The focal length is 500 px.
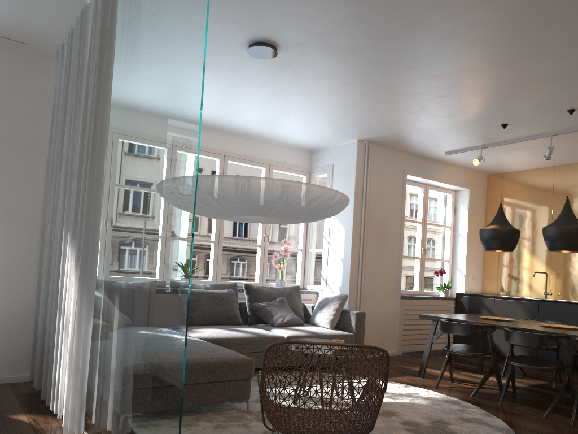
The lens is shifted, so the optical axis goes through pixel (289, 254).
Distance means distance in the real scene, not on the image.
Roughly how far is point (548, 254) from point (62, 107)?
6.48m

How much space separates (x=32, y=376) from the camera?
4048 mm

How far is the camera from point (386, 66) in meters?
4.10

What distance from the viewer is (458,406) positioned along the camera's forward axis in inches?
167

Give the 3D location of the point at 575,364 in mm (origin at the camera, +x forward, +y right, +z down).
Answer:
(5198, 2983, 1146)

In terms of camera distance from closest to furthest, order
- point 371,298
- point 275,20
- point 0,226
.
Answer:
1. point 275,20
2. point 0,226
3. point 371,298

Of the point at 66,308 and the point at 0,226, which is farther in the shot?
the point at 0,226

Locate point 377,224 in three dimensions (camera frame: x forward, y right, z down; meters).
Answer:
(6.59, 1.17, -0.40)

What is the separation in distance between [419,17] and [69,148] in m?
2.54

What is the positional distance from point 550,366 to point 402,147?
3.45 m

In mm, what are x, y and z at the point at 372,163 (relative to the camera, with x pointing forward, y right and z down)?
(6535, 1097, -1197)

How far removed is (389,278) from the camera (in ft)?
22.1

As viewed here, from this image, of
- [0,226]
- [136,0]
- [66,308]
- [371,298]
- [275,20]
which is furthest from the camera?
[371,298]

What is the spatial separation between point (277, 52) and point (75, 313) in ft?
8.08

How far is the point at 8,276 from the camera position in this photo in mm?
4126

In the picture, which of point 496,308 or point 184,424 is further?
point 496,308

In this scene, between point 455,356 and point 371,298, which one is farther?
point 455,356

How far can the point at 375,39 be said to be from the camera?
3.65 metres

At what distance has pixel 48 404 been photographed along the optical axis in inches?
134

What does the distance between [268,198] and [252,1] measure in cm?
128

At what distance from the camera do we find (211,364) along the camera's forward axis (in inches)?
137

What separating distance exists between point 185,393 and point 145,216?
1.47 metres

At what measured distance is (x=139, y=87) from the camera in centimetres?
265
